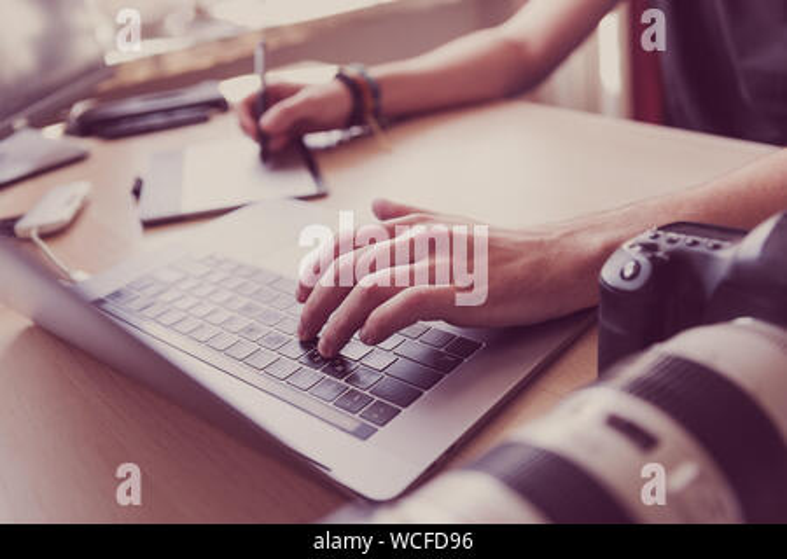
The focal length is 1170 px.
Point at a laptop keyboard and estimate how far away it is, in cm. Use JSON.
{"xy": [273, 350], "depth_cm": 74.1}
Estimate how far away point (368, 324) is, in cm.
71.8
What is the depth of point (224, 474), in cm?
67.4
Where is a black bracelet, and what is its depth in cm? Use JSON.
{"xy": [373, 91], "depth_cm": 106.4}
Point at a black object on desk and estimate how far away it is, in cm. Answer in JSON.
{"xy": [147, 112], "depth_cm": 117.0}
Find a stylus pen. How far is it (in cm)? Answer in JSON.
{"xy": [261, 96], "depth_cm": 103.0}
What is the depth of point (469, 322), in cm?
73.2
